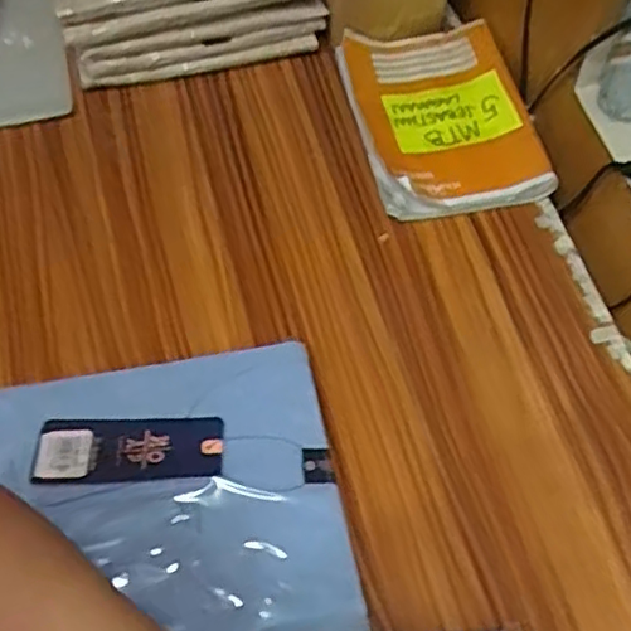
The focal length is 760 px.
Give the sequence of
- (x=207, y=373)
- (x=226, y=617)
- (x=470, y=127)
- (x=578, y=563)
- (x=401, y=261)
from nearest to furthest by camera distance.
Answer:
1. (x=226, y=617)
2. (x=578, y=563)
3. (x=207, y=373)
4. (x=401, y=261)
5. (x=470, y=127)

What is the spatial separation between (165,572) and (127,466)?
0.076 m

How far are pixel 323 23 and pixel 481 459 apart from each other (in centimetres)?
43.1

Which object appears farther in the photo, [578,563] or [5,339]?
[5,339]

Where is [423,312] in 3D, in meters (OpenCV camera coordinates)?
(0.085, -0.001, 0.594)

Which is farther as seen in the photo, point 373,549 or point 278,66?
point 278,66

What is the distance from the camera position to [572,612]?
458mm

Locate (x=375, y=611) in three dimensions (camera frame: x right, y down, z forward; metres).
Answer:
(0.036, 0.178, 0.440)

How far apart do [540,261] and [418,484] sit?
226mm

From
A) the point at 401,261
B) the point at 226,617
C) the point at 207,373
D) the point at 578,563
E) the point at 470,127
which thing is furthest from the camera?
the point at 470,127

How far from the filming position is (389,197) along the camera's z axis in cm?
63.1

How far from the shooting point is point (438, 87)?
0.709 m

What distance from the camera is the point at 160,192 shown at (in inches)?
28.17

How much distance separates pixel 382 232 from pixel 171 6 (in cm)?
25.7

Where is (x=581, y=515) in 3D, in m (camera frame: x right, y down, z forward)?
(0.179, 0.135, 0.492)

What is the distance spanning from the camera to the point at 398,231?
0.632 metres

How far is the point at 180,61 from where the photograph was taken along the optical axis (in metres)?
0.715

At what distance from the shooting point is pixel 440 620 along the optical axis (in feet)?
1.457

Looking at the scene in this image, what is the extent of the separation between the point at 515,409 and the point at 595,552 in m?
0.115

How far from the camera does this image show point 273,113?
0.720 metres

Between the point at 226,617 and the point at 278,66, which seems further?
the point at 278,66

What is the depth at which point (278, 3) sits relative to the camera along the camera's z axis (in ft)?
2.300

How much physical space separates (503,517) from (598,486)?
0.071 metres
